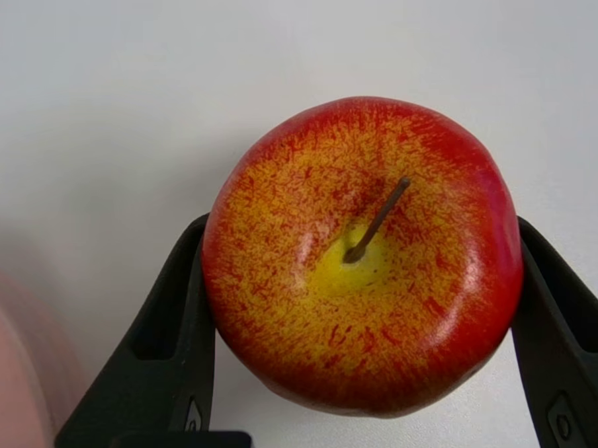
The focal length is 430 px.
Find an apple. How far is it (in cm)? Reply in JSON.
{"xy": [365, 324], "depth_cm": 8.1}
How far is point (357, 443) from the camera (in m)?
0.166
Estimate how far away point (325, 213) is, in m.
0.087
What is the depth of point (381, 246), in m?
0.087
